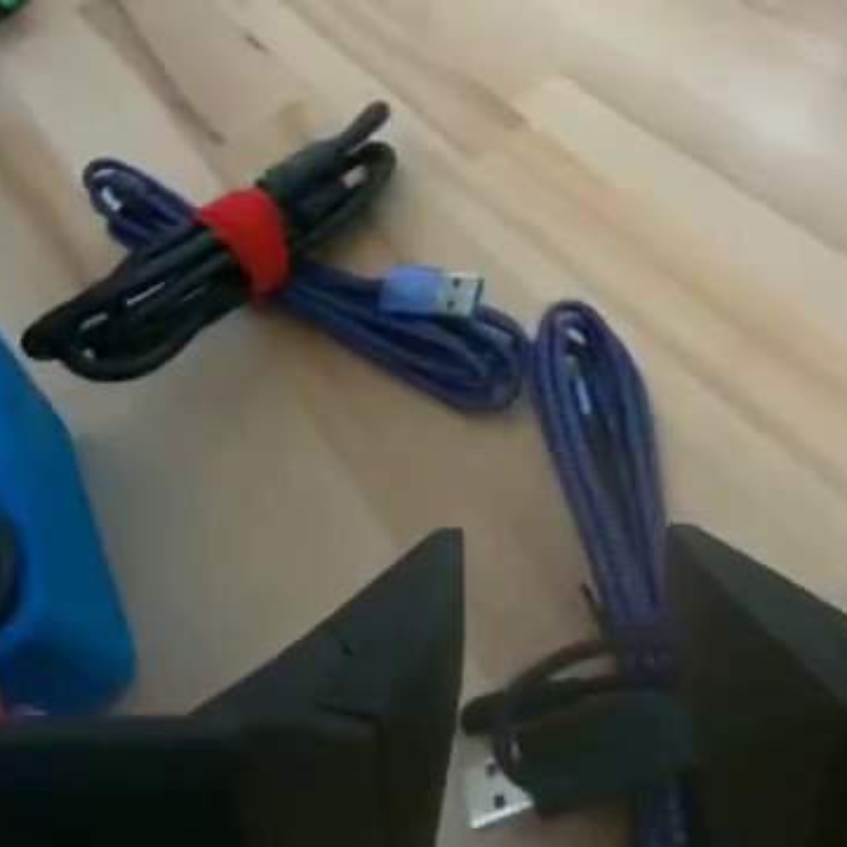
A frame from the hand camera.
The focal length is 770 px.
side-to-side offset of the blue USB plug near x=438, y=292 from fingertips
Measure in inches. 1.1 in to the left.
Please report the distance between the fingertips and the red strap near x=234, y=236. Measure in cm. Roughly 14.3 cm.
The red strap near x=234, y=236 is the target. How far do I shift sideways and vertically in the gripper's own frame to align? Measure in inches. 3.2 in to the left and 1.3 in up.
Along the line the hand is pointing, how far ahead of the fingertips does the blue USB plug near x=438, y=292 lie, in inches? Roughly 4.4 in.
